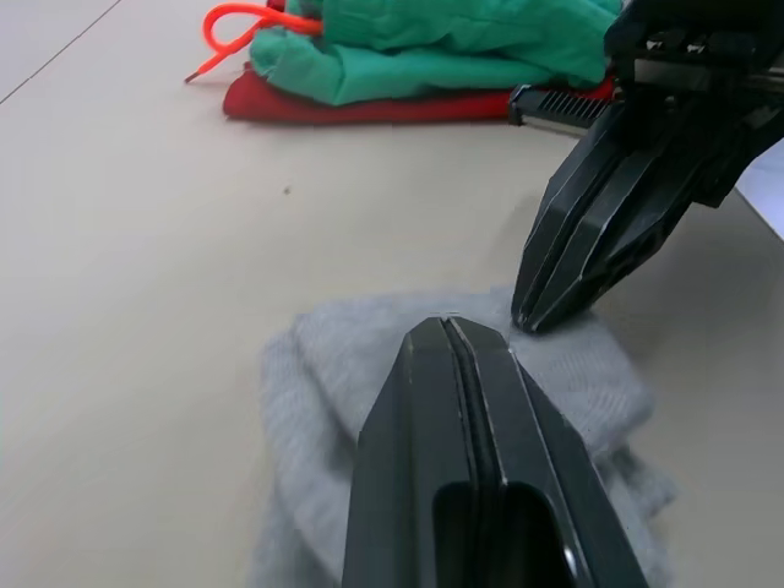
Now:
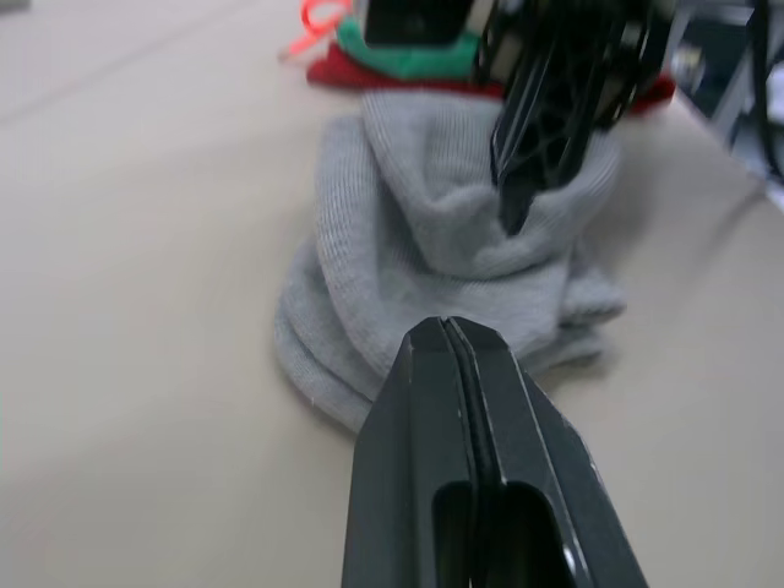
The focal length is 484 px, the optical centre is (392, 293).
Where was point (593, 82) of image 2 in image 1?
moved
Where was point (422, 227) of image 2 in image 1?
hidden
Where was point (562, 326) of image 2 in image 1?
hidden
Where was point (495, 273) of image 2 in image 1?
hidden
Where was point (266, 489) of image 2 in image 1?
out of view
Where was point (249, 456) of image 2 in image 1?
out of view
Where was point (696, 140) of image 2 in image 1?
hidden
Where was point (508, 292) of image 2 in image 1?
hidden
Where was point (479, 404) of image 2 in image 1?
on the gripper
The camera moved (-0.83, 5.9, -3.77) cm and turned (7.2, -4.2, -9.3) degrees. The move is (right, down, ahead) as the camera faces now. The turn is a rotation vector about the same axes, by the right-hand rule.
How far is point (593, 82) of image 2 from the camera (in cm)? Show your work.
Match in image 1: it moved, so can't triangulate
Depth ~ 14.7 cm
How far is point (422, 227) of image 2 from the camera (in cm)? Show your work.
Match in image 1: hidden, so can't triangulate
Depth ~ 13.2 cm
